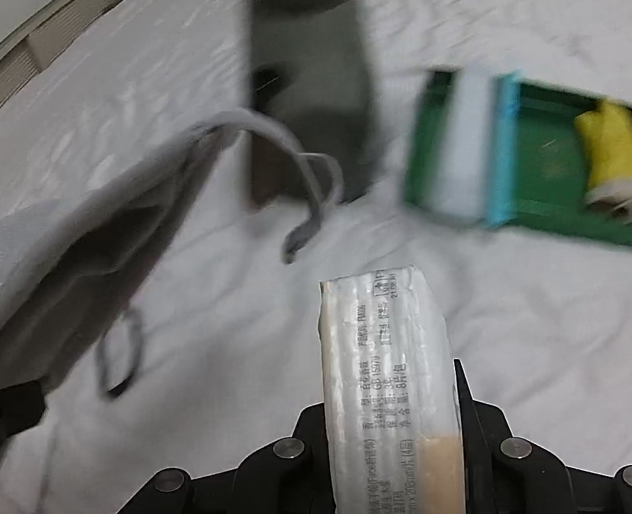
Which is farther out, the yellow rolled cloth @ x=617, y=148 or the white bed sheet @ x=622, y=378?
I think the yellow rolled cloth.
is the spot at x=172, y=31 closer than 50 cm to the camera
No
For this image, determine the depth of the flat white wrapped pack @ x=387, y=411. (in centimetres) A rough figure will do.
7 cm or so.
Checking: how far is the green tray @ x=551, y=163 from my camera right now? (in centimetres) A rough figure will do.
The camera is 38 cm from the green tray @ x=551, y=163.
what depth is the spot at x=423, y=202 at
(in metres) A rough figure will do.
Looks like 0.36 m.
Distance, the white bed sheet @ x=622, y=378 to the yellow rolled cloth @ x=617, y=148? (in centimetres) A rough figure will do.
approx 25 cm
